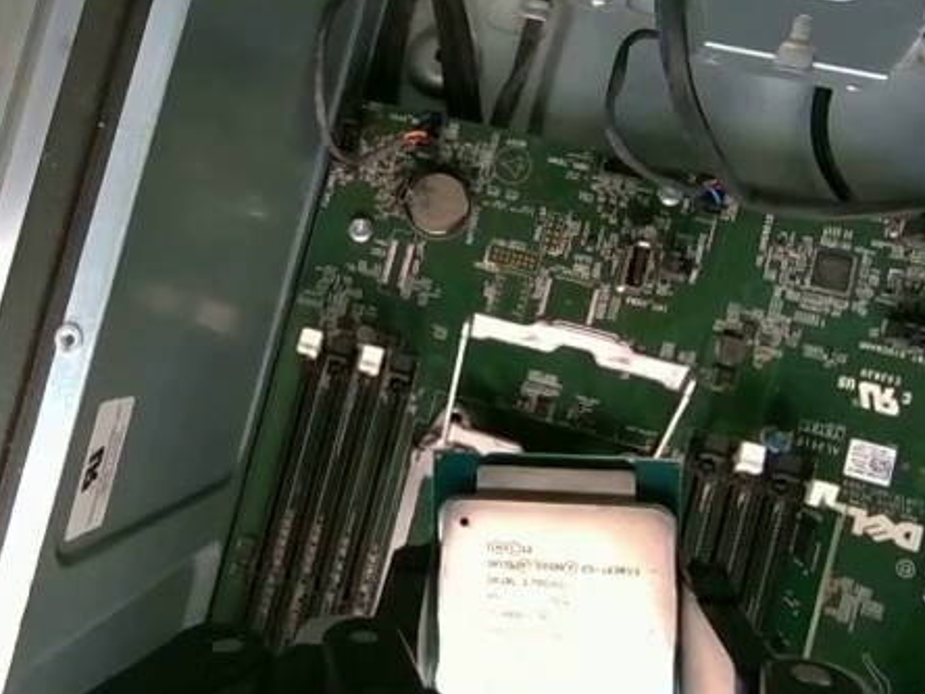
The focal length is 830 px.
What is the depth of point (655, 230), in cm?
25.1
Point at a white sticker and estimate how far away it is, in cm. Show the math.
Position in the image: (117, 413)
Endpoints: (80, 537), (117, 398)
Size in pixels = sqrt((117 - 80)**2 + (537 - 398)**2) = 144 px
Physical size ~ 3.1 cm
Distance from the camera = focal length * physical size / size in pixels = 830 * 3.1 / 144 = 17.9 cm
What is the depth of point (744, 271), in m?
0.256
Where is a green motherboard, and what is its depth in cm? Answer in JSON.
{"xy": [842, 359], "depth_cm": 24.8}
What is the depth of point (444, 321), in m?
0.272
